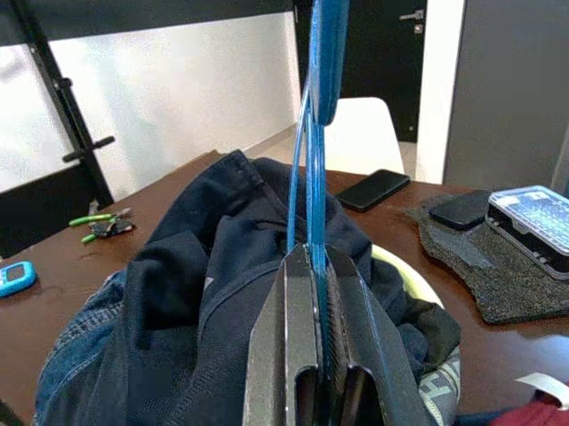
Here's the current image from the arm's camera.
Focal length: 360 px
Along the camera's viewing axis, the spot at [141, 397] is 6.4 in out.
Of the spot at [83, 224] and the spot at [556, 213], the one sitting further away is the spot at [83, 224].
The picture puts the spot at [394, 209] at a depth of 24.3 in.
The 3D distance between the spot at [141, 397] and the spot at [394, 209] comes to 20.7 in.
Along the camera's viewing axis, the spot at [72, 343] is 11.5 in out.
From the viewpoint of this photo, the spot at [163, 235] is 10.1 in away.
